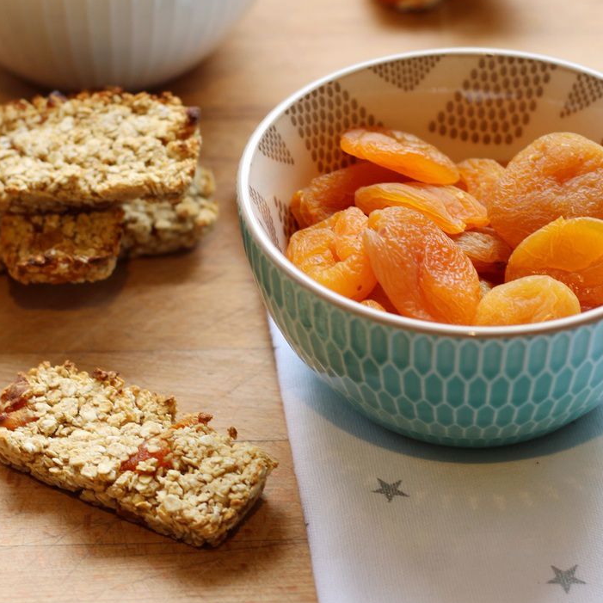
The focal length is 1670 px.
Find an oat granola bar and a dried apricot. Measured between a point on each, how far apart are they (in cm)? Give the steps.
Oat granola bar: at (126, 452), depth ≈ 48.0 cm
Dried apricot: at (425, 201), depth ≈ 49.6 cm
Difference in the image plane ≈ 11.3 cm
Depth difference = 49.6 - 48.0 = 1.6 cm
Straight-line distance = √(difference in the image plane² + depth difference²) = √(11.3² + 1.6²) = 11.4 cm
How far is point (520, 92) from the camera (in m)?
0.538
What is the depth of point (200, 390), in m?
0.521
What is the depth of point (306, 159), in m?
0.532
